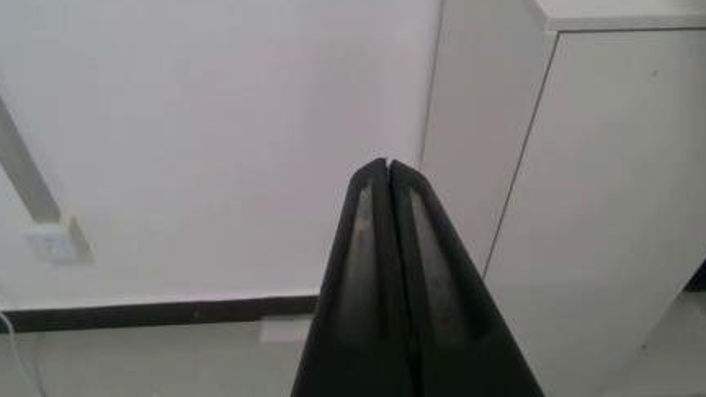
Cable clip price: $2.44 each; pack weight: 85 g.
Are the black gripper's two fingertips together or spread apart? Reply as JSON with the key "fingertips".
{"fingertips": "together"}
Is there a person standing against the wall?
No, nobody is there.
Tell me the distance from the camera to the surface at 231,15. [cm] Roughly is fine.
66 centimetres
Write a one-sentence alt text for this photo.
A black gripper points toward a plain white wall with a dark baseboard, beside a white cabinet-like unit.
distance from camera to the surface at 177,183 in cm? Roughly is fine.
84 centimetres
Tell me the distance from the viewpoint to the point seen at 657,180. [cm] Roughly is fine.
51 centimetres
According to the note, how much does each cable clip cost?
$2.44
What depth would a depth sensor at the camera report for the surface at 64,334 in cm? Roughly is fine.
105 centimetres
